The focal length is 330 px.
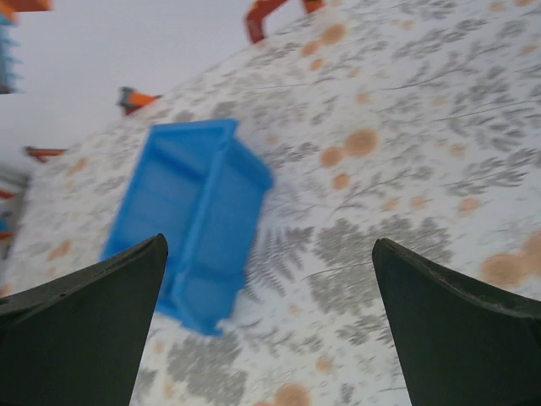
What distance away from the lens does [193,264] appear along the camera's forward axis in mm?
339

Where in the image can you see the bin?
[194,220]

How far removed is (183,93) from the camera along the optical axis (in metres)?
0.65

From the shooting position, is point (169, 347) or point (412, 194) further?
point (169, 347)

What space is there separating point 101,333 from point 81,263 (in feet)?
2.02

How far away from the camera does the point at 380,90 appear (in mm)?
422

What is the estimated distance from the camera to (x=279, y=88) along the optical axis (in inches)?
20.35

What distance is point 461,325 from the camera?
0.08 metres

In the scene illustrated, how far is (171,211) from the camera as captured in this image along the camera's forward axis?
0.48 meters

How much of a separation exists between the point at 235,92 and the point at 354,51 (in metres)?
0.21

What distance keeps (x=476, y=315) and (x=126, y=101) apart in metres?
0.75

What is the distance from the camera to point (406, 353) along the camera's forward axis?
11.5 centimetres

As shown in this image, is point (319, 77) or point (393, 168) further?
point (319, 77)

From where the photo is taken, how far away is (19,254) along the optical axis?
759 mm

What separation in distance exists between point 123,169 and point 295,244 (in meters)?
0.43

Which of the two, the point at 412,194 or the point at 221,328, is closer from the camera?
the point at 412,194

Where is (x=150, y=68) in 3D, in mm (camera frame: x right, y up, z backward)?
(-231, 253, -626)

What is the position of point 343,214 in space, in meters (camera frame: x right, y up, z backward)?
(0.083, -0.015, -0.388)
